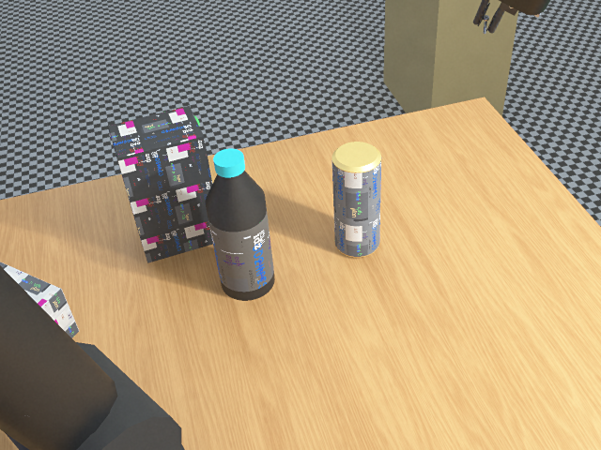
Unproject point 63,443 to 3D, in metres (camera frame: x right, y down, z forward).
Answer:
(-0.162, 0.150, 0.490)

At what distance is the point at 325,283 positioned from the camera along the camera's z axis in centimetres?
81.3

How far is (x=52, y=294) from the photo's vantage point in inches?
28.71

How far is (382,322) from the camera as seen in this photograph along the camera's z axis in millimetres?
767

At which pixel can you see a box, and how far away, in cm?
(165, 180), 78.7 cm

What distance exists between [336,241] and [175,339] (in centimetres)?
21.8

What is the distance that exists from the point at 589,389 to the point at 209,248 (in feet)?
1.458

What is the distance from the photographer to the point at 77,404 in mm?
479

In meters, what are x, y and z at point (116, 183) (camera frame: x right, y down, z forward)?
(-0.249, -0.057, 0.972)

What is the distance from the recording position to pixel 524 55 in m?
2.594

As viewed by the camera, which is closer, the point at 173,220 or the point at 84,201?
the point at 173,220

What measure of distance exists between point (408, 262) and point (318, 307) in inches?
4.84

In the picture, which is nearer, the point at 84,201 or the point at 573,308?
the point at 573,308

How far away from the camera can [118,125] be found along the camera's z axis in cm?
79.2

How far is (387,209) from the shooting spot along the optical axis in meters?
0.900

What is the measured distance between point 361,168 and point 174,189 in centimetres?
21.1

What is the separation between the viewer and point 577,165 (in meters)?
2.115

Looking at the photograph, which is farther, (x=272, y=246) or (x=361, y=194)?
(x=272, y=246)
